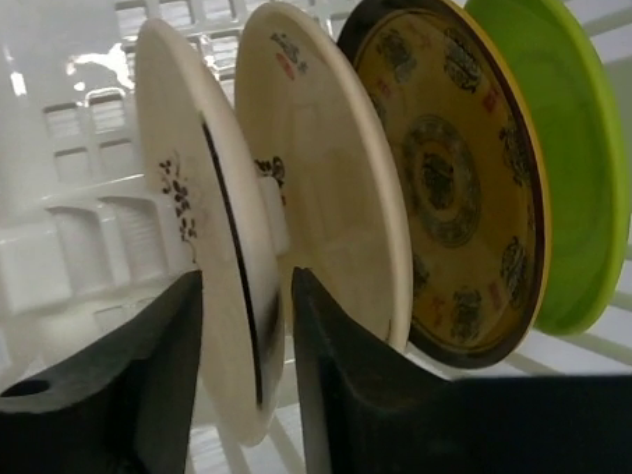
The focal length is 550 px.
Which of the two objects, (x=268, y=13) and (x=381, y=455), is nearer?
(x=381, y=455)

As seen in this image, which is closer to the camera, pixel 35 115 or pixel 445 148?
pixel 445 148

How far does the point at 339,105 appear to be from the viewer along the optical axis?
0.502ft

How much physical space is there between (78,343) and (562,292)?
0.201m

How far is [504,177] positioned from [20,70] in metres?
0.206

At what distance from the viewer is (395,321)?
14.7cm

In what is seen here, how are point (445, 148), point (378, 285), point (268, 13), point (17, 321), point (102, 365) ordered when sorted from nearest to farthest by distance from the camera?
point (102, 365), point (378, 285), point (268, 13), point (445, 148), point (17, 321)

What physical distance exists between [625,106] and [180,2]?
0.198 m

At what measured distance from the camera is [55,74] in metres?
0.237

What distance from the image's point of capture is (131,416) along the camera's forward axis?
0.071m

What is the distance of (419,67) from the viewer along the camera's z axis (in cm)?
20.6

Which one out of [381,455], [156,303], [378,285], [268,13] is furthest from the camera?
[268,13]

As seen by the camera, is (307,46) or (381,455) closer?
(381,455)

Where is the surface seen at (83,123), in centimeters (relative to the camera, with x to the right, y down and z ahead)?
(-10.7, -5.2, 24.2)

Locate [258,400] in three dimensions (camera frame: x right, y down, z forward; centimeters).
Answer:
(-1.5, 4.3, 14.7)

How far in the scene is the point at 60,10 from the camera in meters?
0.237

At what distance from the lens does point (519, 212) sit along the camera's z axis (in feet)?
0.570

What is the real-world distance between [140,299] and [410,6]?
169mm

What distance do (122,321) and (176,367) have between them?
0.162m

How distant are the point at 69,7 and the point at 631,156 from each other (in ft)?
0.798

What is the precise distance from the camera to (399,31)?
0.672 ft

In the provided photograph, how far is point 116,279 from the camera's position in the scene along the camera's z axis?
0.789ft

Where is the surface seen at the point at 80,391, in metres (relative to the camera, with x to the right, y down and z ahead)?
(-0.031, 0.020, 0.070)
